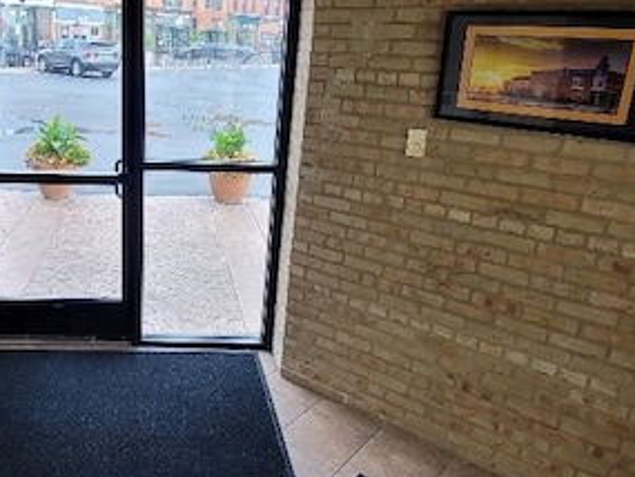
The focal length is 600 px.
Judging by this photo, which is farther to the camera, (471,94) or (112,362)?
(112,362)

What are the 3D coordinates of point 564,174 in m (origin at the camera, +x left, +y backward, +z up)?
(-0.91, -2.58, 0.25)

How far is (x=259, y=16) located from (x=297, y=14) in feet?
0.69

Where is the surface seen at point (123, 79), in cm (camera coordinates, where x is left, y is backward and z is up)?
(107, -313, 87)

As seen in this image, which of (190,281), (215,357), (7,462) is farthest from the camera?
(190,281)

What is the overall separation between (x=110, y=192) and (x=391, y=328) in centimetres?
171

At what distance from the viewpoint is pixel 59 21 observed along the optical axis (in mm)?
2977

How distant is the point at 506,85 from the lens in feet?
8.49

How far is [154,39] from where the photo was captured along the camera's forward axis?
3.11 m

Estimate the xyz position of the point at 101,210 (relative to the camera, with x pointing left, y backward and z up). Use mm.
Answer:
(1296, -3416, 164)

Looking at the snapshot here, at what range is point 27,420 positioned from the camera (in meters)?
2.80

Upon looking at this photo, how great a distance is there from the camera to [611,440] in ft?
9.11

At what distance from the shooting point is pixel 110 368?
3.34 meters

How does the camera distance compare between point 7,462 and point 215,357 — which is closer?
point 7,462

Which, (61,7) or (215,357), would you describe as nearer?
(61,7)

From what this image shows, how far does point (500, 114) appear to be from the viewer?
2627 millimetres

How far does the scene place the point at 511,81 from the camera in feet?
8.45

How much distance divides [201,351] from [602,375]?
2.06m

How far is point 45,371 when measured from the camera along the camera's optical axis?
3222mm

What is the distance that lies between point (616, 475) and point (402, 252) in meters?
1.21

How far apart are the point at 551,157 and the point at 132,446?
218 cm

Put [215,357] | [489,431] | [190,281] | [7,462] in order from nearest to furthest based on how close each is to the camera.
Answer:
[7,462] → [489,431] → [215,357] → [190,281]

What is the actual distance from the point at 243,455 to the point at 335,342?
0.79 meters
